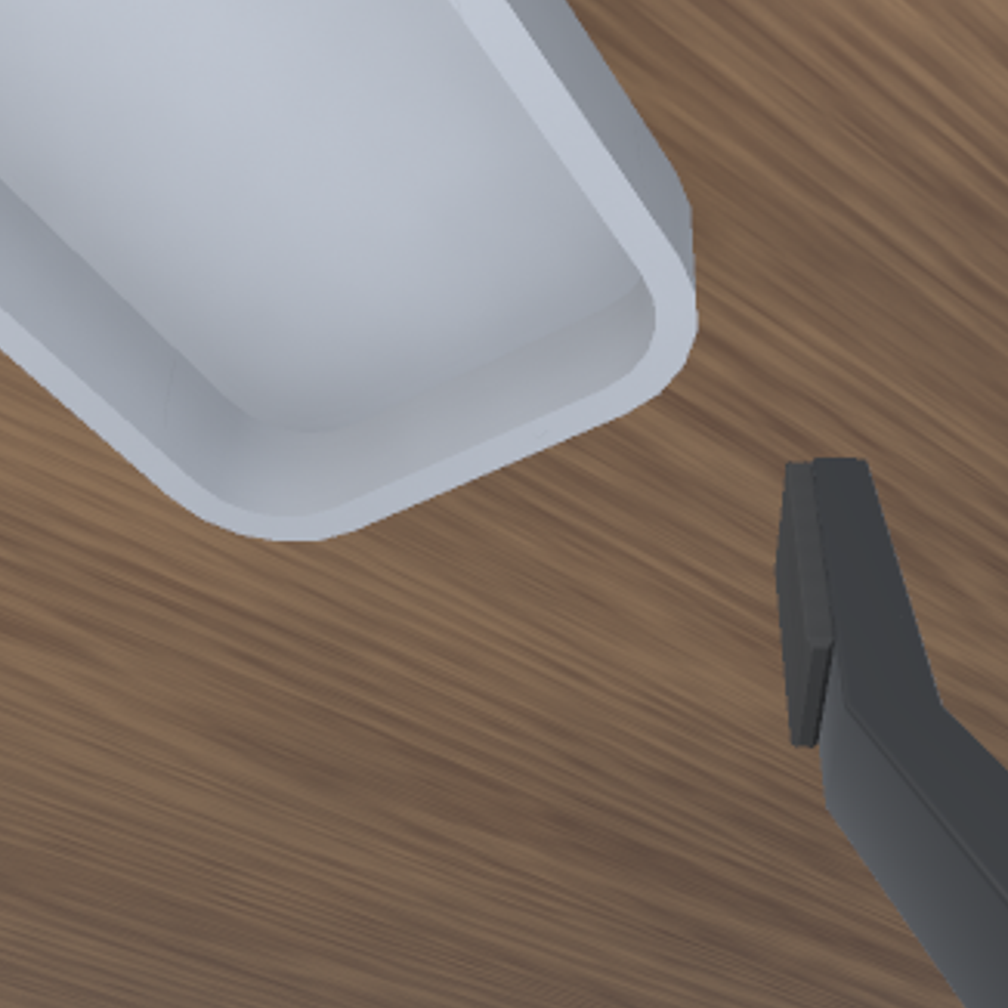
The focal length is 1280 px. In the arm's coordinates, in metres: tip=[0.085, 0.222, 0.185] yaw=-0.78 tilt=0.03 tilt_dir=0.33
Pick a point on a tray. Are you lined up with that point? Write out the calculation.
Tray: pixel (156, 38)
Where the gripper would land: (468, 6)
Offset right in the picture ≈ -0.052 m
Offset up in the picture ≈ -0.016 m
Picture right, in the arm's axes = (cos(yaw), sin(yaw)) = (cos(-0.78), sin(-0.78)) = (0.711, -0.703)
Picture up, in the arm's axes = (-sin(yaw), cos(yaw)) = (0.703, 0.711)
Move = offset right × picture right + offset up × picture up = -0.052 × (0.711, -0.703) + (-0.016) × (0.703, 0.711) = (-0.048, 0.025) m
Target = tip + move = (0.085, 0.222) + (-0.048, 0.025) = (0.037, 0.247) m
Distance to move = √((-0.048)² + 0.025²) = 0.054 m
Lined up (within 0.02 m)? 0.054 ≥ 0.02, so no
